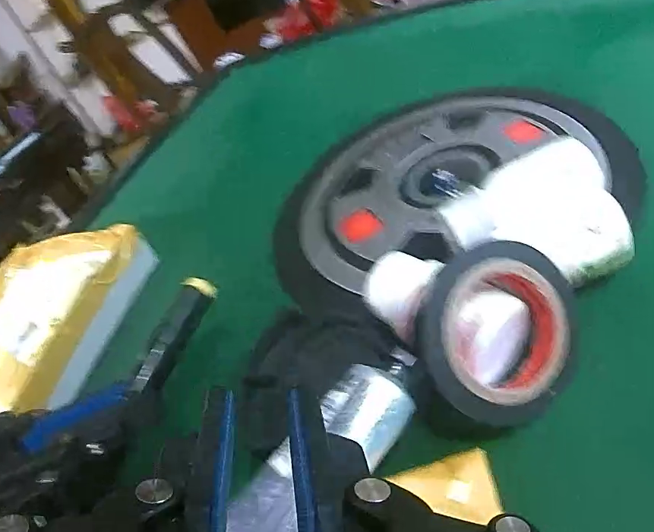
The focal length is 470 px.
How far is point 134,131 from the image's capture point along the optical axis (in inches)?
92.36

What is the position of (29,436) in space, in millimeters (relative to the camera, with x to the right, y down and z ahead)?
(-119, 70, 153)

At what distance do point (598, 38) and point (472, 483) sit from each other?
36.4 centimetres

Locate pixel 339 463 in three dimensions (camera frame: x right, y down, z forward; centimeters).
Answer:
(0.3, 3.9, 8.7)

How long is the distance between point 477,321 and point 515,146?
159 mm

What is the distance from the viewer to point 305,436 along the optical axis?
0.10 metres

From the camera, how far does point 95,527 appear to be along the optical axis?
6.0 centimetres

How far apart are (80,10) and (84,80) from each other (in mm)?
491

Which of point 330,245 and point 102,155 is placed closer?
point 330,245

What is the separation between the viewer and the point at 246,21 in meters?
2.11

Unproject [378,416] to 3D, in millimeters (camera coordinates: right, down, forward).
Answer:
(17, 47, 142)

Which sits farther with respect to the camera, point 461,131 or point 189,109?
point 189,109

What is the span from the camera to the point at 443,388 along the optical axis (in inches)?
5.09

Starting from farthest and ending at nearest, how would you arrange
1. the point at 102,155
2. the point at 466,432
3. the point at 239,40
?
the point at 102,155 → the point at 239,40 → the point at 466,432

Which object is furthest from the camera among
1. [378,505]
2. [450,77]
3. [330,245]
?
[450,77]

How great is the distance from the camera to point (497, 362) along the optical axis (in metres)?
0.13

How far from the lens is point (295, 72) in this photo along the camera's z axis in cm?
52.6

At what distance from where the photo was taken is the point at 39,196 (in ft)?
4.99

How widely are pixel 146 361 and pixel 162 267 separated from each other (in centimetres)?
14.1

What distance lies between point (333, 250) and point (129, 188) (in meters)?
0.33

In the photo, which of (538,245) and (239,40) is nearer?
(538,245)

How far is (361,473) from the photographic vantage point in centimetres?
8.5

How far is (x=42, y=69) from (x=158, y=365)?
10.892 feet
